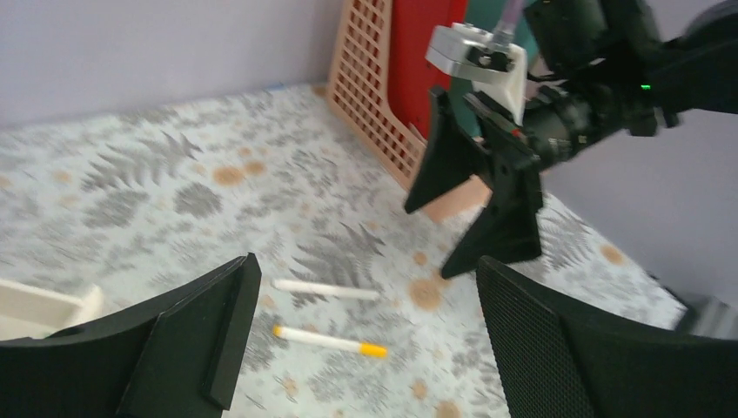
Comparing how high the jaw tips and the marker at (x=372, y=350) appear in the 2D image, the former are higher.
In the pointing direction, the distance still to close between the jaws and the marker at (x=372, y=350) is 6 cm.
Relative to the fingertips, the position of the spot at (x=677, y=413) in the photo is lower.
